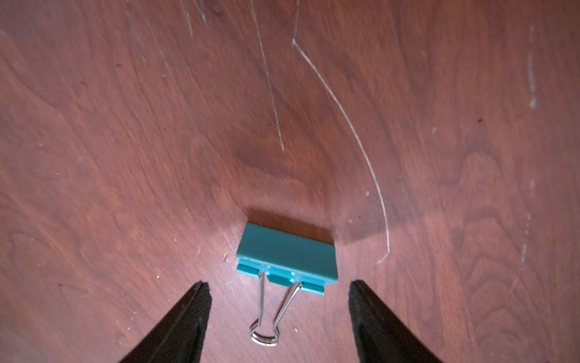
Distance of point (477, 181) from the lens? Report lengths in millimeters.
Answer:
98
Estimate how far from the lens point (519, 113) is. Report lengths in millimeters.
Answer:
89
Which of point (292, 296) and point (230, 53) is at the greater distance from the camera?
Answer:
point (292, 296)
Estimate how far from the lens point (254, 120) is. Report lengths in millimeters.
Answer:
97
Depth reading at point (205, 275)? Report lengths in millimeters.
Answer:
127
